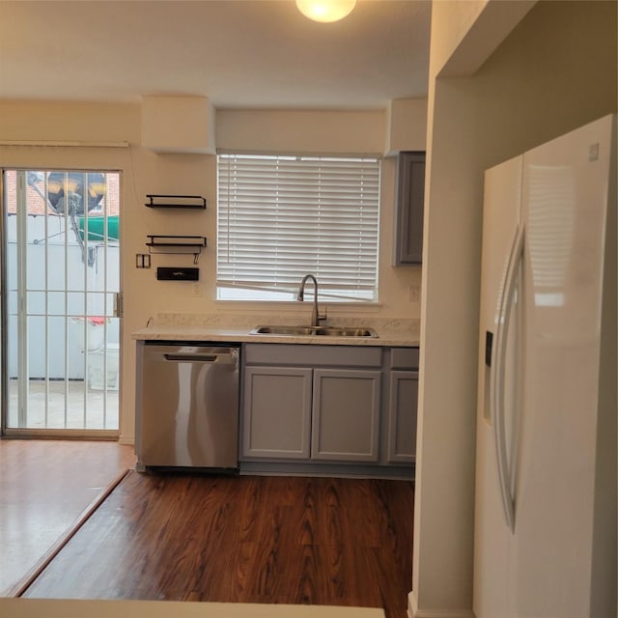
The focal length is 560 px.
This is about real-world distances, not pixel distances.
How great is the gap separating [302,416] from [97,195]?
2.26 m

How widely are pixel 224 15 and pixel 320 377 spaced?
81.9 inches

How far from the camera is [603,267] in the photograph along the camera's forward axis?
1.16 m

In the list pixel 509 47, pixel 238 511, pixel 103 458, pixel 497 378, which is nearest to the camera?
pixel 497 378

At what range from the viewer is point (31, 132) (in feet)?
13.3

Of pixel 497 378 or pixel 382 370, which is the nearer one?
pixel 497 378

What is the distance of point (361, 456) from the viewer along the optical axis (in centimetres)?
358

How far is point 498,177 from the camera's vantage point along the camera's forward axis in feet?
6.14

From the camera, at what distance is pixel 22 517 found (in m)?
2.95

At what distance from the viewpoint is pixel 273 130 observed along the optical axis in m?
4.07

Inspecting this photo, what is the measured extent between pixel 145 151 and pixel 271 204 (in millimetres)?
988

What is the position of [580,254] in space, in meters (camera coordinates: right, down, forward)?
(0.61, -0.12, 1.25)

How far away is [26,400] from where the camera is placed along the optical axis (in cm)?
432

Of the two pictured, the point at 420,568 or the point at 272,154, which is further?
the point at 272,154

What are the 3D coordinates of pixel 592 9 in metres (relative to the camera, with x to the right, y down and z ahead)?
(1.00, -1.06, 1.99)

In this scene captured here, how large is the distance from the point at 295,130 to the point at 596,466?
338 centimetres

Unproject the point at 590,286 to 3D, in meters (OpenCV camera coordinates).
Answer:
(0.60, -0.05, 1.21)

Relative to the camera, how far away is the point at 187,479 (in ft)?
11.7

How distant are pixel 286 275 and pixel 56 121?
1995 mm

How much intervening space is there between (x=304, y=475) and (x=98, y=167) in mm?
2634

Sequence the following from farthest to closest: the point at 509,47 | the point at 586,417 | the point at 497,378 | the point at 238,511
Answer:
the point at 238,511 > the point at 509,47 > the point at 497,378 > the point at 586,417

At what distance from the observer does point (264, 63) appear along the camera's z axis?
10.3ft

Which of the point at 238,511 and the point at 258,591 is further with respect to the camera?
the point at 238,511
